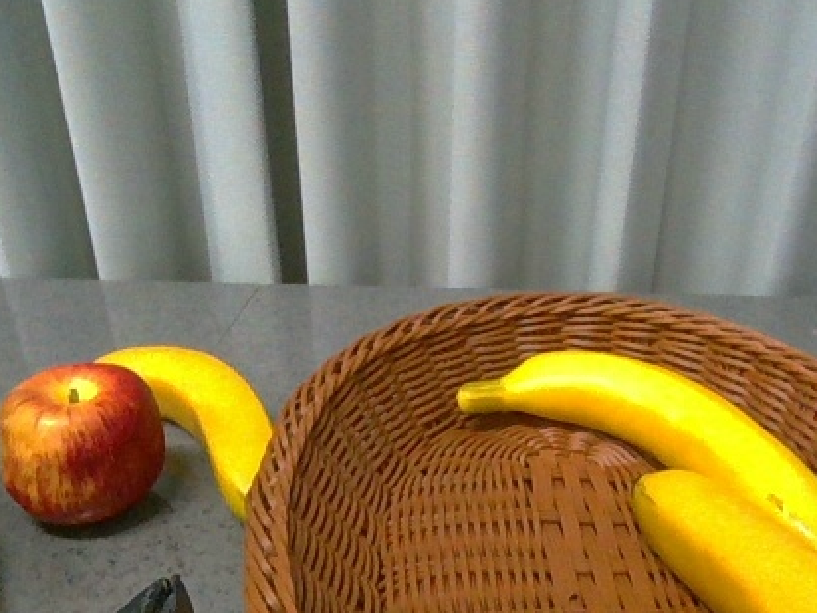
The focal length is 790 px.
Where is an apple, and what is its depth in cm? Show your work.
Location: (80, 425)
Edges: (72, 366), (90, 521)
Apparent size = √((90 - 72)² + (521 - 366)²) = 156 px
Actual size ≈ 7.2 cm
Distance = focal length × actual size / apparent size = 790 × 7.2 / 156 = 36.5 cm
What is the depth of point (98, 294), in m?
0.617
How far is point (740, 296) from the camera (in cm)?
63.1
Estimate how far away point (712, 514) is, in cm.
30.1
